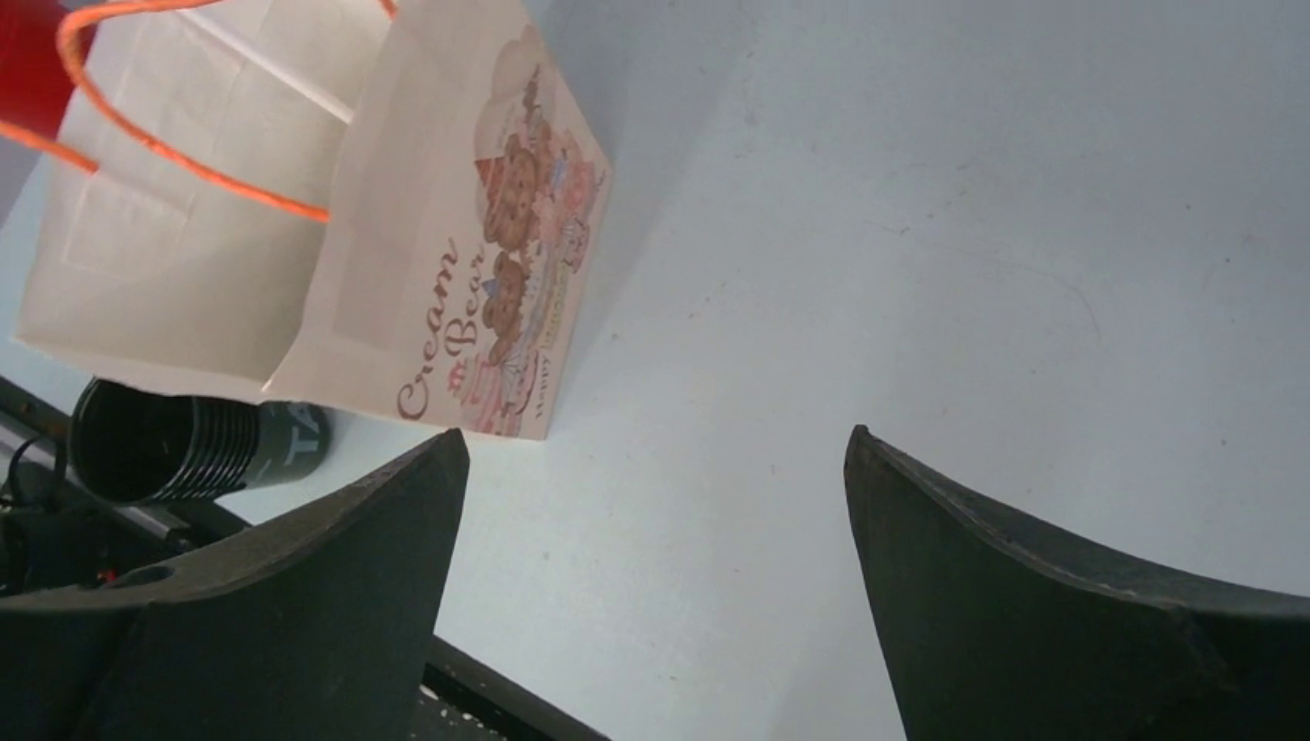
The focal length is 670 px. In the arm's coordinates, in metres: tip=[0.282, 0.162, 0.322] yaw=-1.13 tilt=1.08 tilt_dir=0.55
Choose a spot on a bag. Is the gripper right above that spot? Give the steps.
Bag: pixel (388, 312)
Where the gripper would land: (746, 474)
Offset right in the image ~ -0.128 m
Offset up in the image ~ 0.060 m
Image right, in the arm's axes = (cos(yaw), sin(yaw)) = (cos(-1.13), sin(-1.13)) = (0.427, -0.904)
Image up, in the arm's axes = (-sin(yaw), cos(yaw)) = (0.904, 0.427)
Move = offset right * image right + offset up * image up = -0.128 * (0.427, -0.904) + 0.060 * (0.904, 0.427) = (0.000, 0.141) m
New position = tip + move = (0.282, 0.162) + (0.000, 0.141) = (0.282, 0.303) m
Distance to move = sqrt(0.000**2 + 0.141**2) = 0.141 m
Lined up (within 0.02 m)? 0.141 >= 0.02, so no
